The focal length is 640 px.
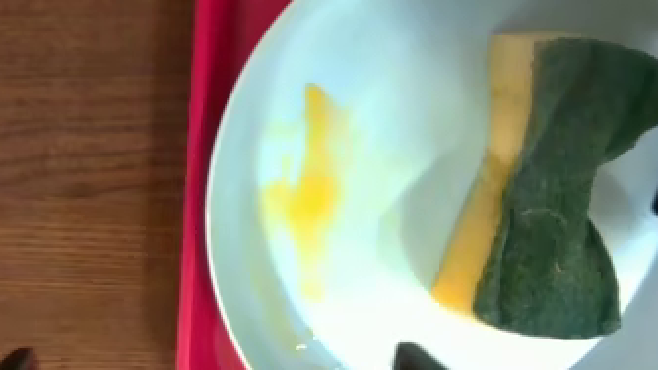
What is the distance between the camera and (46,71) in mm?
190

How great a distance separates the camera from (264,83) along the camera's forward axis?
202 mm

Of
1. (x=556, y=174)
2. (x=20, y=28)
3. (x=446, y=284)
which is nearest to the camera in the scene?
(x=20, y=28)

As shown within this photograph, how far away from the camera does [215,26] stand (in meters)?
0.200

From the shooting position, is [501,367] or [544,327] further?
[501,367]

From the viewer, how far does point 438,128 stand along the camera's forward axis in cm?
22.7

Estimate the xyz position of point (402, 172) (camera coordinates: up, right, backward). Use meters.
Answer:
(0.005, 0.024, -0.225)

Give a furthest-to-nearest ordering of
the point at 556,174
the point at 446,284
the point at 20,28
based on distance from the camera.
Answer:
1. the point at 446,284
2. the point at 556,174
3. the point at 20,28

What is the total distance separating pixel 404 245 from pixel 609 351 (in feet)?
0.289

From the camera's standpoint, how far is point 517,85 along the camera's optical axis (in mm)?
216

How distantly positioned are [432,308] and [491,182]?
0.049 metres

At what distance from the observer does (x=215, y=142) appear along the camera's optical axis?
0.195 m

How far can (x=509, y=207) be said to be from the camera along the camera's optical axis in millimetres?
213

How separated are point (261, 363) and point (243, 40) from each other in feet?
0.343

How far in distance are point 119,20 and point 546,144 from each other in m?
0.137

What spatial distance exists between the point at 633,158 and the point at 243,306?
14.8 cm

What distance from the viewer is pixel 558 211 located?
0.207m

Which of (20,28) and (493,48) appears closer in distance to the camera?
(20,28)

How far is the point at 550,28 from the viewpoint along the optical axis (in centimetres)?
23.0

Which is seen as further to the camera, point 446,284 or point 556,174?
point 446,284

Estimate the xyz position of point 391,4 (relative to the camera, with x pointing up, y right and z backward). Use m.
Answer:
(0.059, 0.020, -0.212)

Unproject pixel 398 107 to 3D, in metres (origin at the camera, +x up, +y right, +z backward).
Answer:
(0.026, 0.023, -0.221)

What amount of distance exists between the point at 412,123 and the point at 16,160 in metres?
0.131
